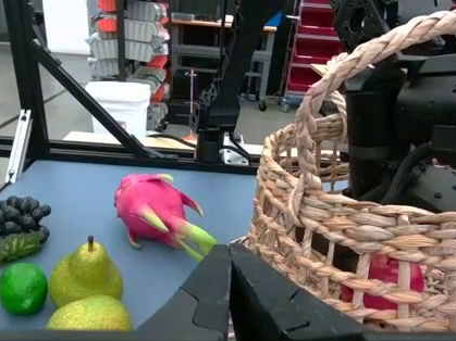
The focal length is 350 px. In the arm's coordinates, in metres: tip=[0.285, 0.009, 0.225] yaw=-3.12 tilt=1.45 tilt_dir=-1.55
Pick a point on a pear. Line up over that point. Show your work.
Pear: at (85, 276)
Going straight down, the gripper lands: below the picture
Gap right in the picture ≈ -0.108 m
Gap up in the picture ≈ 0.180 m
Picture right, in the arm's axes = (cos(yaw), sin(yaw)) = (cos(-3.12), sin(-3.12)) = (-1.000, -0.022)
Picture up, in the arm's axes = (-sin(yaw), cos(yaw)) = (0.022, -1.000)
Move = gap right * picture right + gap up * picture up = -0.108 * (-1.000, -0.022) + 0.180 * (0.022, -1.000) = (0.112, -0.178) m
Target = tip + move = (0.285, 0.009) + (0.112, -0.178) = (0.397, -0.169) m
Distance to move = sqrt(0.112^2 + (-0.178)^2) = 0.210 m
Already lined up (within 0.02 m)? 0.210 >= 0.02, so no
